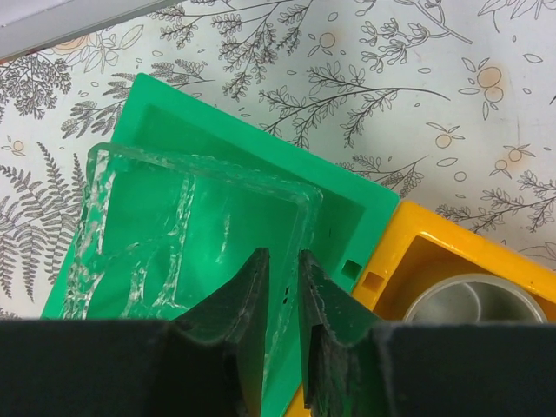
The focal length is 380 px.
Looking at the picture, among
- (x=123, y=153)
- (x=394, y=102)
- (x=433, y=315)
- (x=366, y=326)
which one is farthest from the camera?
(x=394, y=102)

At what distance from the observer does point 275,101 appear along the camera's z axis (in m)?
0.23

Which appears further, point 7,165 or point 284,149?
point 7,165

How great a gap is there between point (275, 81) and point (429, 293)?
147 millimetres

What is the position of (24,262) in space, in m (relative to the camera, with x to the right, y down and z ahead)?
(-0.179, 0.038, 0.266)

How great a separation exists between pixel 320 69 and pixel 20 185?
218 millimetres

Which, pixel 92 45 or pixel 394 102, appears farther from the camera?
pixel 92 45

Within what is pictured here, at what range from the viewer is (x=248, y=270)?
0.12m

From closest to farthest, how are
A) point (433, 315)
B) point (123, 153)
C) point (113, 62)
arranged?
point (123, 153), point (433, 315), point (113, 62)

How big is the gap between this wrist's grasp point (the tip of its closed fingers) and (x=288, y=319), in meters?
0.03

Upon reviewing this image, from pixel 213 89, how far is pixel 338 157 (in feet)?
0.29

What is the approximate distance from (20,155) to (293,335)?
229mm

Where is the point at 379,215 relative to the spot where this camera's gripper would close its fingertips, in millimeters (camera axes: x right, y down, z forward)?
(38, -17, -1)

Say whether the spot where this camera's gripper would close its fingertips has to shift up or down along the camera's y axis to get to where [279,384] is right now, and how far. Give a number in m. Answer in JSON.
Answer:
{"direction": "down", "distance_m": 0.055}

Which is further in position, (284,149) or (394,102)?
(394,102)

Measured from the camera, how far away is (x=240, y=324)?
7.7 centimetres

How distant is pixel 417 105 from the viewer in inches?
8.47

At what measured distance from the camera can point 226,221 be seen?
0.699ft

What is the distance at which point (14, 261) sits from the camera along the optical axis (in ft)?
0.88

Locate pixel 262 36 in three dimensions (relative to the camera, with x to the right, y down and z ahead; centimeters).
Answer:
(-0.9, -10.4, 22.7)

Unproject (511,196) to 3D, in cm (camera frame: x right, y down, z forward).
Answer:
(13.3, -0.7, 21.0)

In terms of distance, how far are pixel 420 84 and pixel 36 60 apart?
249 mm

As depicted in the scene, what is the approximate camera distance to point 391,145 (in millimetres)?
219

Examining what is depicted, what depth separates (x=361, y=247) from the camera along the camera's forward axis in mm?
150

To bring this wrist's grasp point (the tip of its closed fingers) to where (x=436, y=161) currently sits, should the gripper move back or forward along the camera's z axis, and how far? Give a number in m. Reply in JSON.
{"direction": "forward", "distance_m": 0.067}

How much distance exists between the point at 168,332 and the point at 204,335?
37 millimetres

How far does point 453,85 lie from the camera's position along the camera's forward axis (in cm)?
21.1
